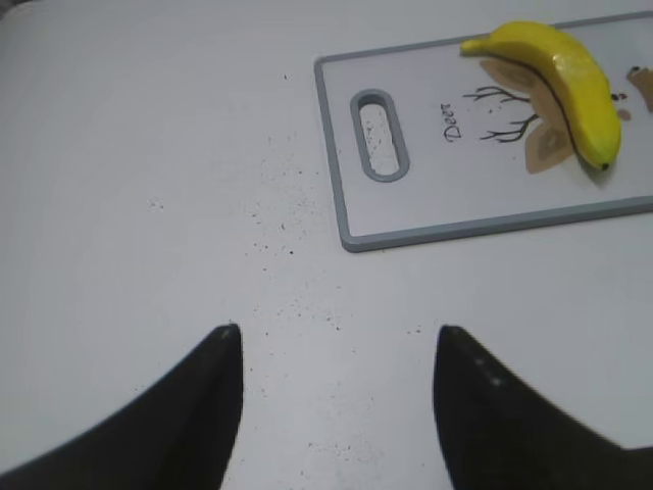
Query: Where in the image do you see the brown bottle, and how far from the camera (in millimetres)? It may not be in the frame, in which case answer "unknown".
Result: unknown
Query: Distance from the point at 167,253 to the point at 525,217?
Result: 277 millimetres
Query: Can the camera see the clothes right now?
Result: No
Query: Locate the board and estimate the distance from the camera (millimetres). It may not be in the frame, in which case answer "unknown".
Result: 429,219, 388 millimetres
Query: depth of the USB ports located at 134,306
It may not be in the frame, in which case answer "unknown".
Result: unknown
